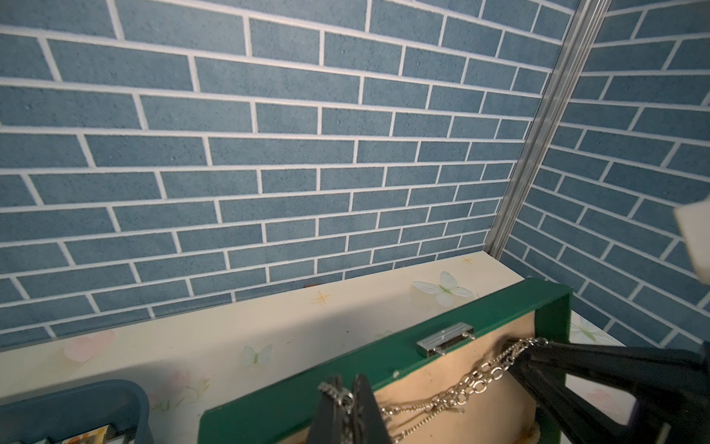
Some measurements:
Need the closer of pixel (283, 199) and pixel (586, 140) to the camera. Tell me briefly.

Of pixel (283, 199) and pixel (586, 140), nearest the camera position is pixel (283, 199).

Need the closer of pixel (101, 248) and pixel (470, 176) to the camera. Tell me briefly.

Of pixel (101, 248) and pixel (470, 176), nearest the camera position is pixel (101, 248).

Need the closer of pixel (420, 22) and pixel (406, 397) to the camera. Tell me briefly.

Of pixel (420, 22) and pixel (406, 397), nearest the camera position is pixel (406, 397).

